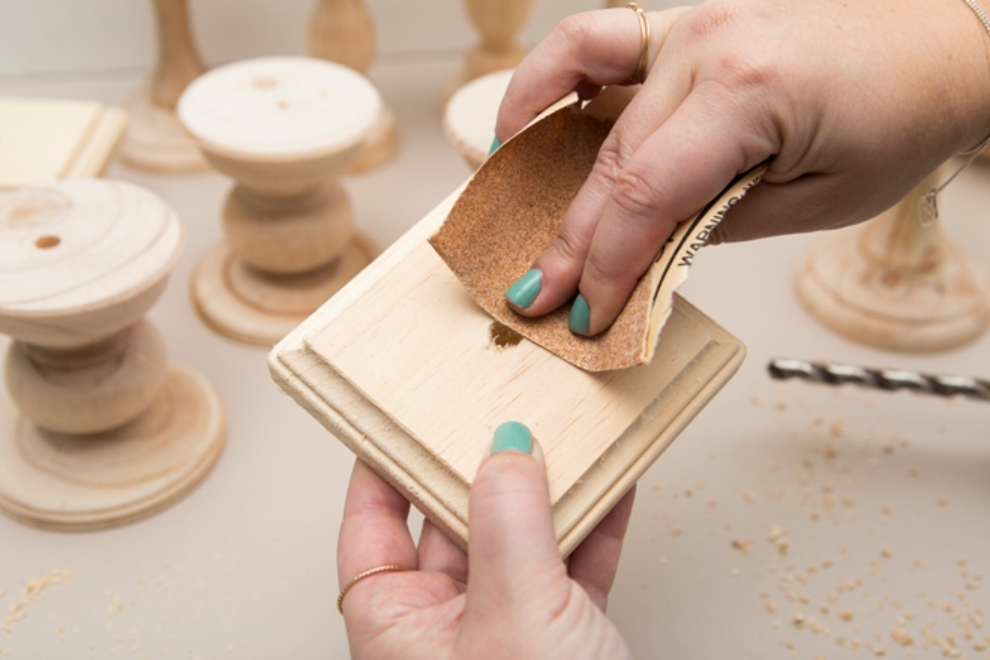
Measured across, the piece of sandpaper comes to 0.059 metres.
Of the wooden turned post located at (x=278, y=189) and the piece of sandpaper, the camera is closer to the piece of sandpaper.
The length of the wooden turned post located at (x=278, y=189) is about 0.102 metres.
